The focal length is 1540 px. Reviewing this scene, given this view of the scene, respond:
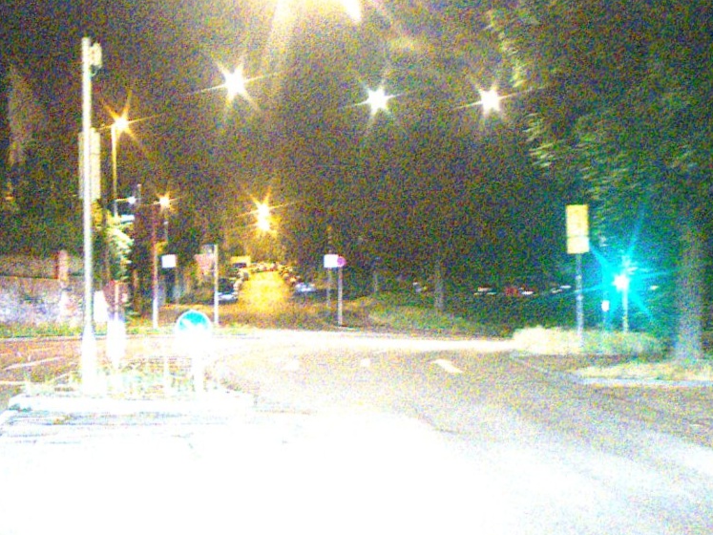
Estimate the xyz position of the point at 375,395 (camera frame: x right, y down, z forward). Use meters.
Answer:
(0.25, 1.67, 21.23)

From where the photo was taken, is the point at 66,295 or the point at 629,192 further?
the point at 66,295

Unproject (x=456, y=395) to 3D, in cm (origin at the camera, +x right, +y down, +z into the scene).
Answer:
(135, 166, 2105)

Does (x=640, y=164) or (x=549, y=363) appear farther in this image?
(x=549, y=363)

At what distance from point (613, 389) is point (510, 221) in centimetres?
5123

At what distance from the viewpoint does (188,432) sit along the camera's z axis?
15.6m

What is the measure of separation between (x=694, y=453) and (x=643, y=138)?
34.8 feet

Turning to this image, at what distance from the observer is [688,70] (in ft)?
71.4

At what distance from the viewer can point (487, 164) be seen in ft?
239

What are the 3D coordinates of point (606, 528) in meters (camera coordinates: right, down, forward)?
(1.57, 1.58, 9.89)

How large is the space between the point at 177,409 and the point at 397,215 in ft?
178

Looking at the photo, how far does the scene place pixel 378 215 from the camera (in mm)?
73658

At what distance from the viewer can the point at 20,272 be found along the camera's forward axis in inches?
1965

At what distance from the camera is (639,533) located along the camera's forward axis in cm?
959

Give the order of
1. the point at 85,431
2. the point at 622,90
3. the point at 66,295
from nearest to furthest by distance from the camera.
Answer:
the point at 85,431 → the point at 622,90 → the point at 66,295

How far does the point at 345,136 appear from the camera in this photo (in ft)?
252

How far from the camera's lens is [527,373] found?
88.3ft

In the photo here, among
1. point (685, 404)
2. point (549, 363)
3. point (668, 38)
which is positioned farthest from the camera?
point (549, 363)

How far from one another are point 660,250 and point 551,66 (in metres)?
3.27

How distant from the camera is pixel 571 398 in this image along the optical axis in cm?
2083

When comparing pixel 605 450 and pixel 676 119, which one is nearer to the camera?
pixel 605 450

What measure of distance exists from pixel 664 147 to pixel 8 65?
45.3 meters

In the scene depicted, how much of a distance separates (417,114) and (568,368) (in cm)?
4841
